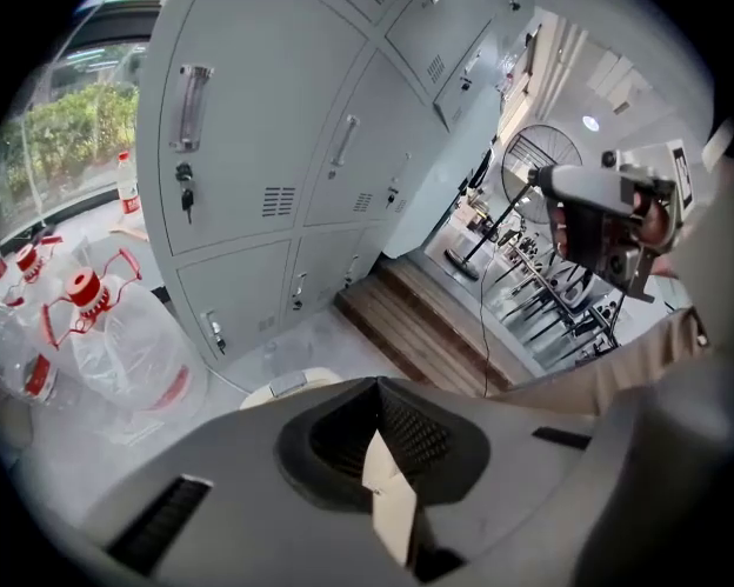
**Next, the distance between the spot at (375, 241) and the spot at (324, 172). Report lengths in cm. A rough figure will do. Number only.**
51

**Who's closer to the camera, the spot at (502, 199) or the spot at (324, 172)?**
spot at (324, 172)

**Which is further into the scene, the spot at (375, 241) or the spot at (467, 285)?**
spot at (467, 285)

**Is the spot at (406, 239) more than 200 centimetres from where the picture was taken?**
no

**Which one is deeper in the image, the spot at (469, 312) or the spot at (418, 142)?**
spot at (469, 312)

